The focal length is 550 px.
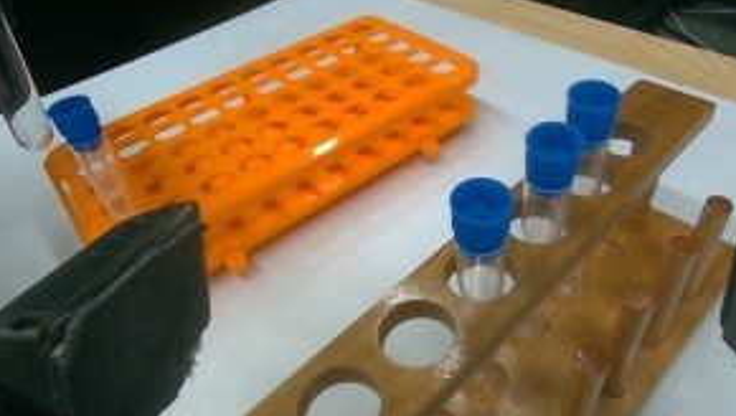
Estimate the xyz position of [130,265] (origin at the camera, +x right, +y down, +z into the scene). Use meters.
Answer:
(-0.029, 0.007, 0.071)

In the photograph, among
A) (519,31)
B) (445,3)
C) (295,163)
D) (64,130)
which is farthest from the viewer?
(445,3)

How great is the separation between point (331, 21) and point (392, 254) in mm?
314

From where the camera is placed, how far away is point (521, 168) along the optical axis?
33.7 cm

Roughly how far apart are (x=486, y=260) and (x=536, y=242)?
0.040 m

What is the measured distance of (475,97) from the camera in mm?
402

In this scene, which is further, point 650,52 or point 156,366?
point 650,52

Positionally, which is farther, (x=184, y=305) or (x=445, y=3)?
(x=445, y=3)

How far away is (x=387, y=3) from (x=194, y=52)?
19.2 centimetres

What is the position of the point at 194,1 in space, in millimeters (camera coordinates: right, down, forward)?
(-363, -436, 1175)

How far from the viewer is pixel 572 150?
0.506 ft

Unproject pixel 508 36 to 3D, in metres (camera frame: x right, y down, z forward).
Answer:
(0.122, -0.147, 0.463)

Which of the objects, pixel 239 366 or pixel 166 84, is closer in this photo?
pixel 239 366

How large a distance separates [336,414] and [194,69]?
14.19 inches

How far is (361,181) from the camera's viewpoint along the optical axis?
32.6 centimetres

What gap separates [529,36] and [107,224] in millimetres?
356

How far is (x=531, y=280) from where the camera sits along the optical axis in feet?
0.554

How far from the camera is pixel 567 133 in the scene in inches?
6.12

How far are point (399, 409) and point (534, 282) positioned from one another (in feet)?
0.188

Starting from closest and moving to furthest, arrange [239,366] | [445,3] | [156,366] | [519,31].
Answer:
1. [156,366]
2. [239,366]
3. [519,31]
4. [445,3]

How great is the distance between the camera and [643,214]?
0.848 ft

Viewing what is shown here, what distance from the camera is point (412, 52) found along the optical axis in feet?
1.206

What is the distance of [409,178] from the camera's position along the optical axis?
34.5cm
